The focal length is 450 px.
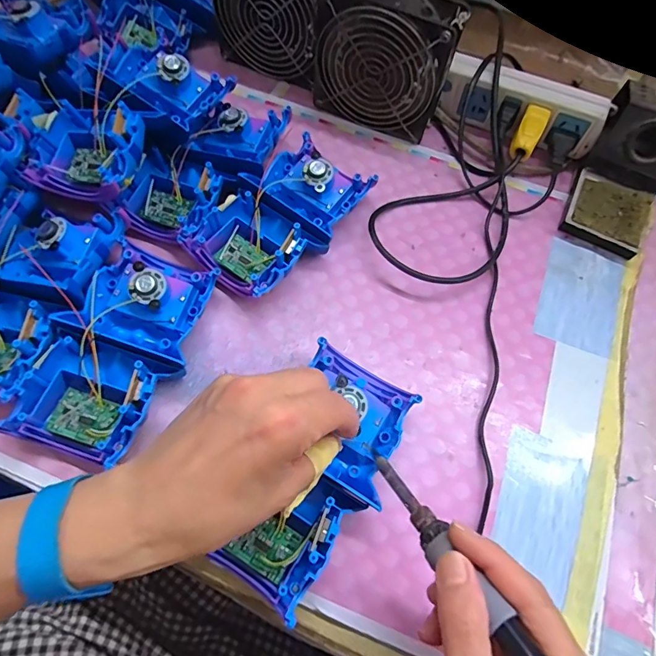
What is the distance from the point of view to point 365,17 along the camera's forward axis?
37.6 centimetres

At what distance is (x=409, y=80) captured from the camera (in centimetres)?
40.0

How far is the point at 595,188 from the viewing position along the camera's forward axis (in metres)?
0.428

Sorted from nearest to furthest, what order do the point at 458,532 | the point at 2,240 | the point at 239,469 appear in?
the point at 239,469, the point at 458,532, the point at 2,240

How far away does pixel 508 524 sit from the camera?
313 millimetres

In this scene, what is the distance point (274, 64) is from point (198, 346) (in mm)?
316

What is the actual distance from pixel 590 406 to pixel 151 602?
403mm

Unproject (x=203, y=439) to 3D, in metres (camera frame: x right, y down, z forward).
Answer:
(-0.057, 0.051, 0.207)

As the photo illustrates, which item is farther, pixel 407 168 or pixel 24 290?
pixel 407 168

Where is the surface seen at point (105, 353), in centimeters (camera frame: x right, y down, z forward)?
(-16.0, 1.8, 32.4)

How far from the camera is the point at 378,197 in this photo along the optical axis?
42.6cm

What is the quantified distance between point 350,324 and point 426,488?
135mm

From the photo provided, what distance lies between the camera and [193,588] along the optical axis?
0.425 meters

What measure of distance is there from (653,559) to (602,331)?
0.169 m

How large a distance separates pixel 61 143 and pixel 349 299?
0.849ft

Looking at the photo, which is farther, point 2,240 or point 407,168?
point 407,168

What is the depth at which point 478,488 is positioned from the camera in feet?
1.052

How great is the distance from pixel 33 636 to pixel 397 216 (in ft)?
1.468

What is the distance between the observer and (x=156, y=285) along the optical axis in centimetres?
32.5

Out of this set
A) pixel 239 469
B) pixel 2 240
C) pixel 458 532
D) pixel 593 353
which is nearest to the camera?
pixel 239 469

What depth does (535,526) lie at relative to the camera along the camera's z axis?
313 millimetres

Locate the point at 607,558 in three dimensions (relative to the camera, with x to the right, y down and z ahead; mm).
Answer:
(187, 154, 308)

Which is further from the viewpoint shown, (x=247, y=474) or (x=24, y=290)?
(x=24, y=290)
